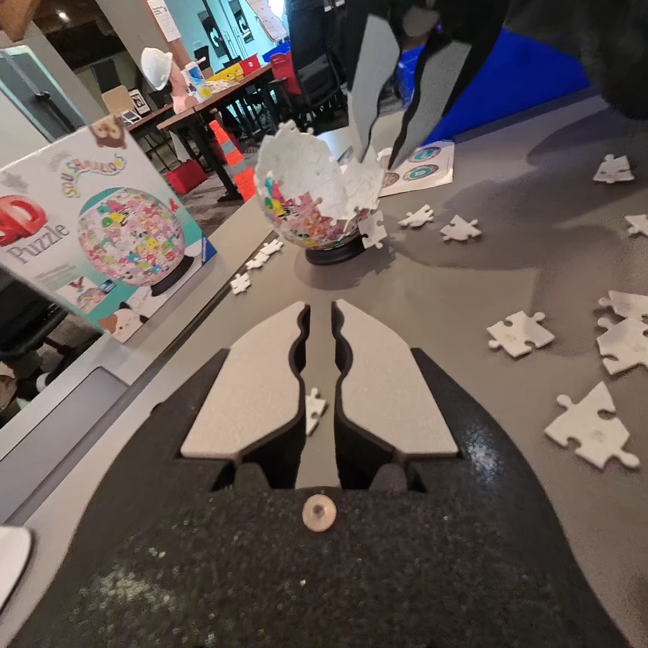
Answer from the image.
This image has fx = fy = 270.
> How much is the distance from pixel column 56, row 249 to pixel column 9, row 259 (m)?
0.036
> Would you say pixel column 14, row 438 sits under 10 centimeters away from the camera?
nope
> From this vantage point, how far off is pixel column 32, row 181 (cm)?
26.6
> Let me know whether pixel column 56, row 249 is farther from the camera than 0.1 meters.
yep
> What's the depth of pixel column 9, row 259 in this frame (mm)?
262
